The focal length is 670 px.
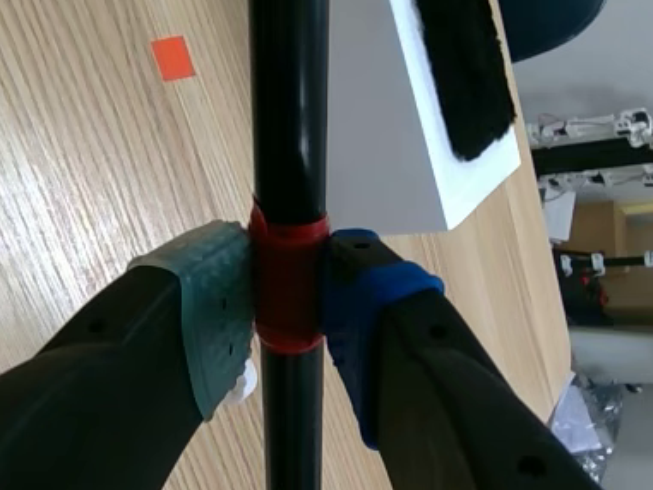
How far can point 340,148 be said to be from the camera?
37.5 centimetres

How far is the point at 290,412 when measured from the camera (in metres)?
0.13

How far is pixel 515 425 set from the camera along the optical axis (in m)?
0.07

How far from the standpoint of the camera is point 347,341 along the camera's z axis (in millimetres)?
109

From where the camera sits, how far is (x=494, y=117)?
37.8 cm

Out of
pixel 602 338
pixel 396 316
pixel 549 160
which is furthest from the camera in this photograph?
pixel 602 338

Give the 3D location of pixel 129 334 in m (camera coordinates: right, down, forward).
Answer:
(-0.024, 0.011, 0.085)

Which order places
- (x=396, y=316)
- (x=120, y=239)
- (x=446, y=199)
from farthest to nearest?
(x=446, y=199)
(x=120, y=239)
(x=396, y=316)

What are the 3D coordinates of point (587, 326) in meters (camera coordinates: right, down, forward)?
(0.924, 0.289, 2.349)

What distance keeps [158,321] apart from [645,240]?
256.2cm

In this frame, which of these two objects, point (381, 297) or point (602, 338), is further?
point (602, 338)

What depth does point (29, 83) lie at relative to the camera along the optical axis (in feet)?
0.85

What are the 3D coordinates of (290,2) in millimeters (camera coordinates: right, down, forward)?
(-5, -35, 97)

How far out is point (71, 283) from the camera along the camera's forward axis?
27.1cm

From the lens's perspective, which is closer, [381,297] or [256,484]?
[381,297]

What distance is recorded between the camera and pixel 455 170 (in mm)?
361

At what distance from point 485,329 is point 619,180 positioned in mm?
1656

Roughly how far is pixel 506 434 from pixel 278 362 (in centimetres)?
6.3

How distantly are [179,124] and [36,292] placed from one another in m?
0.10

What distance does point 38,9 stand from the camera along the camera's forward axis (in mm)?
262

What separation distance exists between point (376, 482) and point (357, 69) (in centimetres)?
25.9

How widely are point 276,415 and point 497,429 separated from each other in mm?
69

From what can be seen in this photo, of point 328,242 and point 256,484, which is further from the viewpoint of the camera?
point 256,484
